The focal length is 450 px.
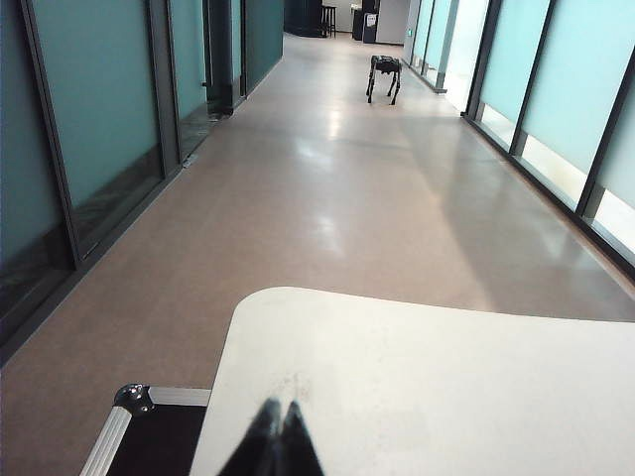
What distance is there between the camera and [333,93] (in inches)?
181.40

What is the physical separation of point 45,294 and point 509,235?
74.49 inches

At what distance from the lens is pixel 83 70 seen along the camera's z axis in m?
1.492

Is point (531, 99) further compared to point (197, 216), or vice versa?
point (531, 99)

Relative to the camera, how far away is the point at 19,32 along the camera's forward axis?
1.147 metres

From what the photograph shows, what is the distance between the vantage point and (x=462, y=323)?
38.4cm

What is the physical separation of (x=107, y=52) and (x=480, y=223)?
176.1 centimetres

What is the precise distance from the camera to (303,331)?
357 millimetres

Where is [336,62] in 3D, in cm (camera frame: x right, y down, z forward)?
(14.2, -230.4, 589.1)

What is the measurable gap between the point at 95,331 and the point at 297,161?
67.67 inches

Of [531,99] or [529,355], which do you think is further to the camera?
[531,99]

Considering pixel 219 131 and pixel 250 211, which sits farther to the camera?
pixel 219 131

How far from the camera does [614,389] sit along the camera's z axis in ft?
1.103

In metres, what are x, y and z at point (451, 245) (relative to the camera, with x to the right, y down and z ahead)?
(0.558, 0.027, 1.998)

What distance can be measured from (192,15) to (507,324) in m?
2.687

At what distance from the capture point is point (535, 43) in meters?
2.857

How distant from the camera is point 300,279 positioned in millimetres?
1669

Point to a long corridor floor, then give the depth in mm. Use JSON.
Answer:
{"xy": [327, 198], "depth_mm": 2343}
